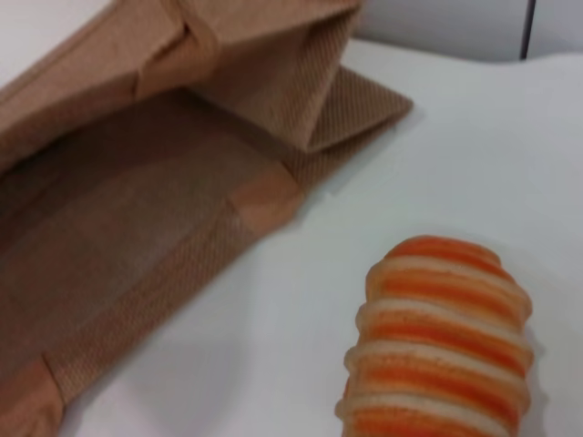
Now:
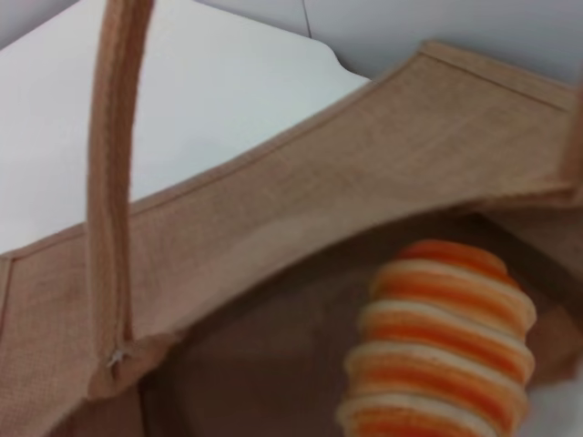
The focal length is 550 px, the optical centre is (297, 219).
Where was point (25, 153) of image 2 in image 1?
out of view
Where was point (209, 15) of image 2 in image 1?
out of view
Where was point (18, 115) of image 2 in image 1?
out of view
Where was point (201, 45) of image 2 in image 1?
out of view
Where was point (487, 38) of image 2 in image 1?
out of view
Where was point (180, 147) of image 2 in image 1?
out of view
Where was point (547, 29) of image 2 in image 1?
out of view
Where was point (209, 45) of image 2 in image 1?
out of view
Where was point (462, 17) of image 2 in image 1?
out of view
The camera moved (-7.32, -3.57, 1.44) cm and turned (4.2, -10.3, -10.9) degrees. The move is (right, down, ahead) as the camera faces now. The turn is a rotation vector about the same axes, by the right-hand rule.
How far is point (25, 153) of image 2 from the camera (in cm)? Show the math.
Same point in image 1: out of view, so can't triangulate
Depth ~ 51.5 cm
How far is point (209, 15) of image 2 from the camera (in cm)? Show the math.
Same point in image 1: out of view, so can't triangulate
Depth ~ 61.8 cm
